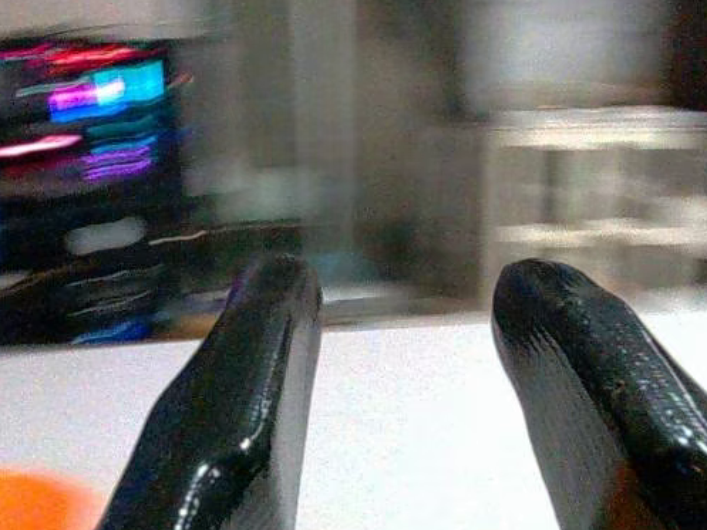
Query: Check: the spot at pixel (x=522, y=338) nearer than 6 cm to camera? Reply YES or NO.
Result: NO
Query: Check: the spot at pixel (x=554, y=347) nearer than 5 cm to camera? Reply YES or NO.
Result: NO
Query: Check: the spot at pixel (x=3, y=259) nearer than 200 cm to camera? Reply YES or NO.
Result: YES
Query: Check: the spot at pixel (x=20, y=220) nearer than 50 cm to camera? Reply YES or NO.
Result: NO
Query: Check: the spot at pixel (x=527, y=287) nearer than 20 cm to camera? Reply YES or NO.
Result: YES
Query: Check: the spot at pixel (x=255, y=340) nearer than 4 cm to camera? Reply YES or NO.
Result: NO
